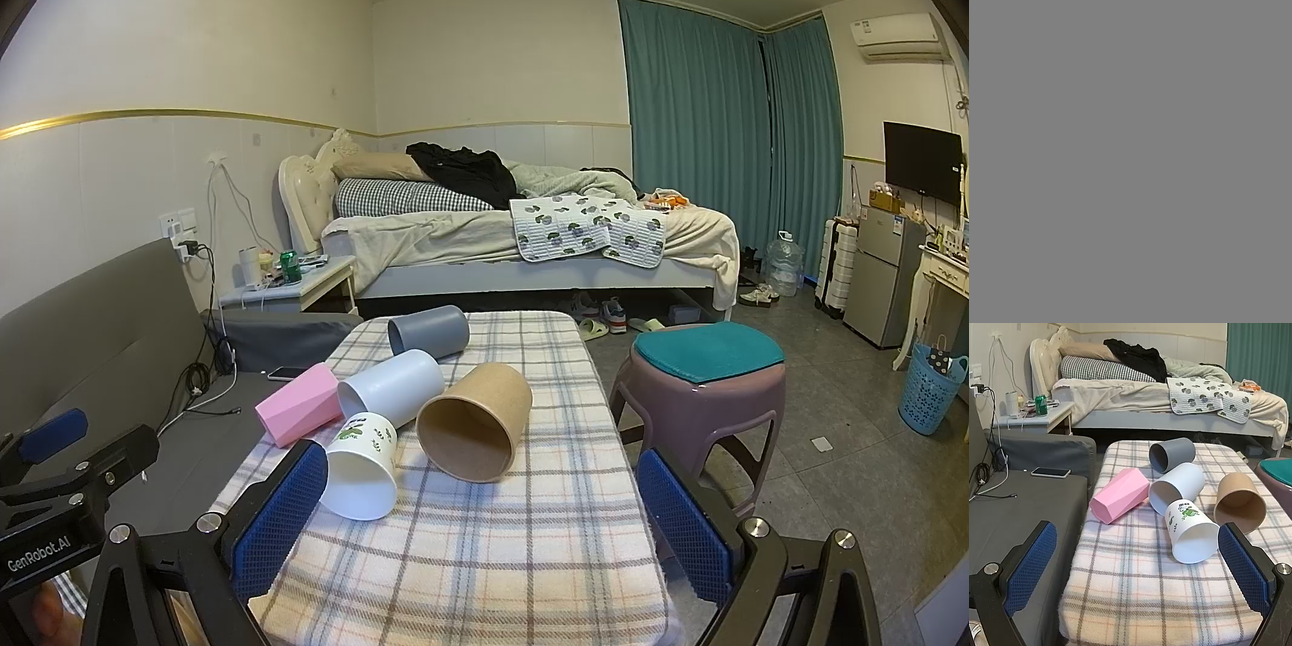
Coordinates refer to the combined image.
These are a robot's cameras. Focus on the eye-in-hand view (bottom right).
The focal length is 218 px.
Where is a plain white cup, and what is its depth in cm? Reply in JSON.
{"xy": [1177, 485], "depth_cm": 33.9}
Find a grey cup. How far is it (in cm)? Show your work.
Pixel: (1172, 454)
Endpoints: (1149, 461), (1195, 449)
Apparent span = √((1195 - 1149)² + (461 - 449)²) = 48 px
True span ≈ 11.6 cm
Distance = focal length · true span / apparent span = 218 · 11.6 / 48 = 52.7 cm
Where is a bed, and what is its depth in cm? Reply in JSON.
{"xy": [1163, 399], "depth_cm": 153.6}
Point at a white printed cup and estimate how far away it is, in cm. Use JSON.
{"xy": [1191, 533], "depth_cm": 25.7}
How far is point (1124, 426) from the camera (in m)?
1.58
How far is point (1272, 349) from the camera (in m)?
2.59
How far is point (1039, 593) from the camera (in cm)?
40.7
